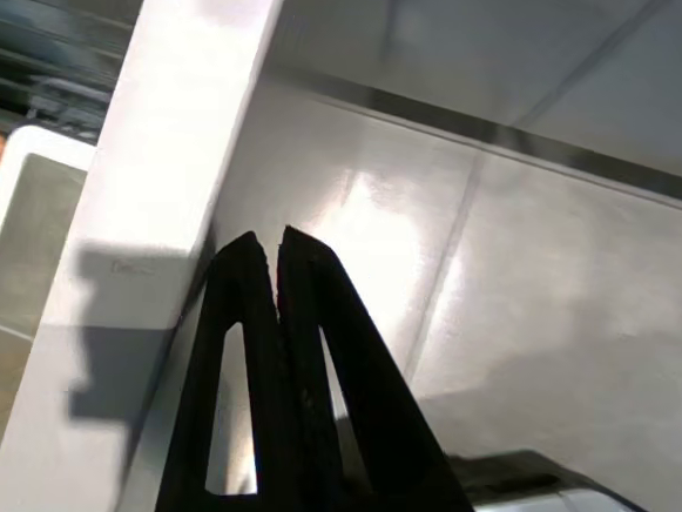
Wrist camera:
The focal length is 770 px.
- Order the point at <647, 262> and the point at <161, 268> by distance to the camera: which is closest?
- the point at <161, 268>
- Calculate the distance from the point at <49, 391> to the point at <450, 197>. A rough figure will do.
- about 80 centimetres
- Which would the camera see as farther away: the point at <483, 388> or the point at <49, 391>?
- the point at <483, 388>
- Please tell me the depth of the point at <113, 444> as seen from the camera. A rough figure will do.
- about 10 centimetres
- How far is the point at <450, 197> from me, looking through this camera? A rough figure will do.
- about 89 centimetres
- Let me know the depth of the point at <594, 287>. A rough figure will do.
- about 89 centimetres
